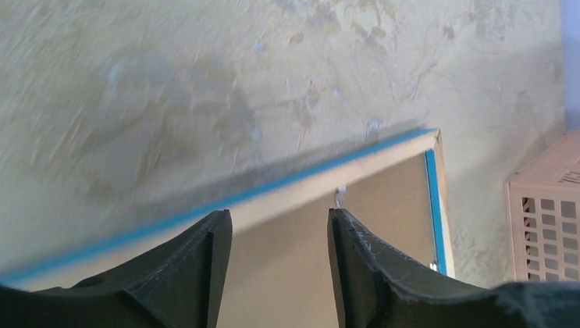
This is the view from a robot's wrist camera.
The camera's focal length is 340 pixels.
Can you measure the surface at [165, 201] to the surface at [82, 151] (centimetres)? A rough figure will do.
4
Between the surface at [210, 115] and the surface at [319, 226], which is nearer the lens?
surface at [210, 115]
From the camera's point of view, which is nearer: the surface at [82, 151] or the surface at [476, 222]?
surface at [82, 151]
